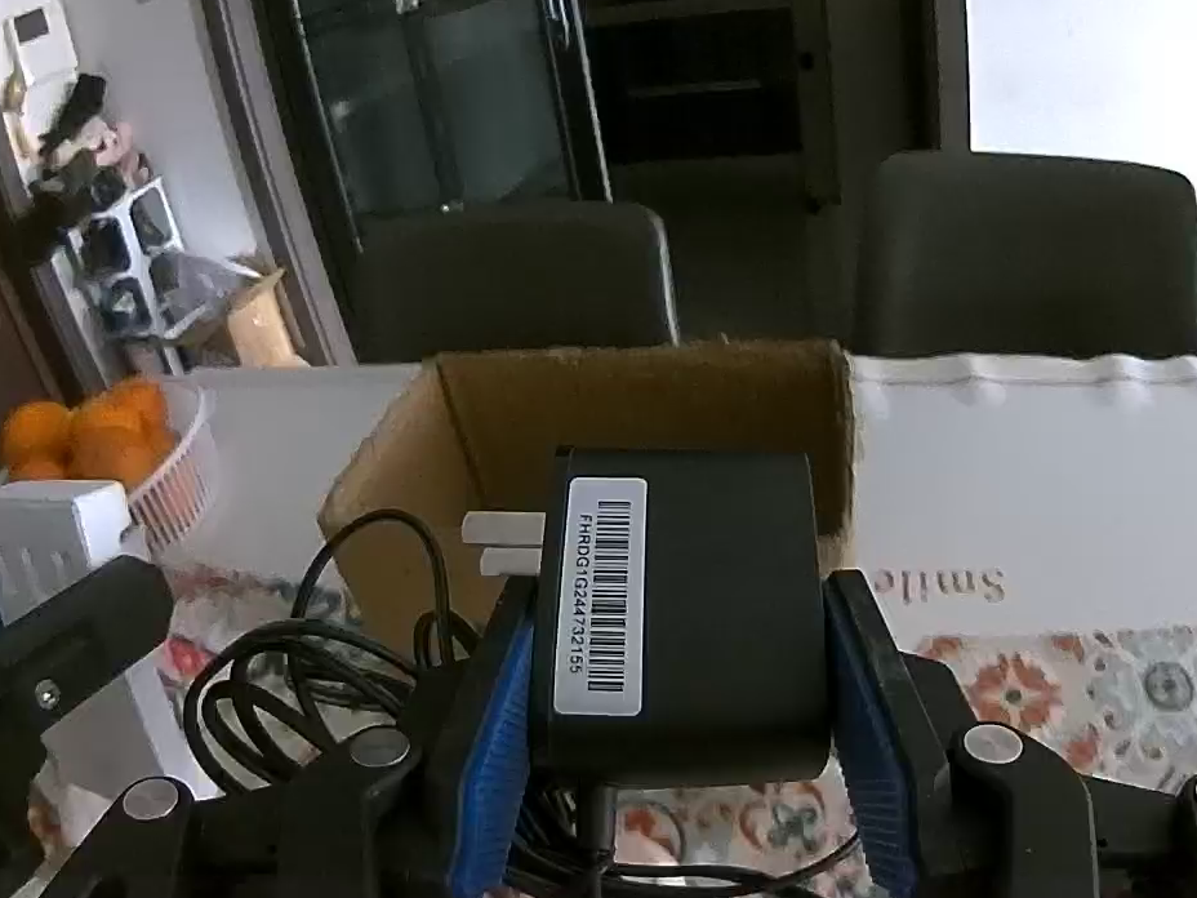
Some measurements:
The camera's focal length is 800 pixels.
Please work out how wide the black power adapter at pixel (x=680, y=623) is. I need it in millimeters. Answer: 41 millimeters
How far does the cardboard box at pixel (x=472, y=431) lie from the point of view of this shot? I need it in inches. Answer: 18.3 inches
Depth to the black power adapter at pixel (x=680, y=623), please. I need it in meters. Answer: 0.108 meters
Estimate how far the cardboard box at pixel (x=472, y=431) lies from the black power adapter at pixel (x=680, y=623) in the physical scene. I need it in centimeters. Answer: 37.8 centimeters
